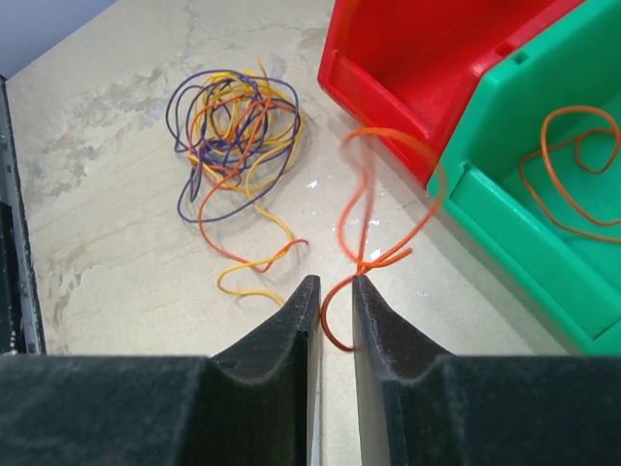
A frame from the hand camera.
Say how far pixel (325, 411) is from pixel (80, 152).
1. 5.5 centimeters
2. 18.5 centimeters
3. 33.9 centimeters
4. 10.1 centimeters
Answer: 3.
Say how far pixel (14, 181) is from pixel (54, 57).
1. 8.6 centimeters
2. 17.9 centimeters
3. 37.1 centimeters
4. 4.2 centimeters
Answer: 2.
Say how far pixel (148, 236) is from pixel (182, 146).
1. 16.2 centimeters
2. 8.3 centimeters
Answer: 2.
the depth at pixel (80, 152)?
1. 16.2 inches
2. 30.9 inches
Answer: 1.
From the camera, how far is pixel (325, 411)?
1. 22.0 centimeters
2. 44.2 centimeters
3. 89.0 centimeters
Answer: 1.
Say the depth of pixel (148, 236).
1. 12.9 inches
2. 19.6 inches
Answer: 1.
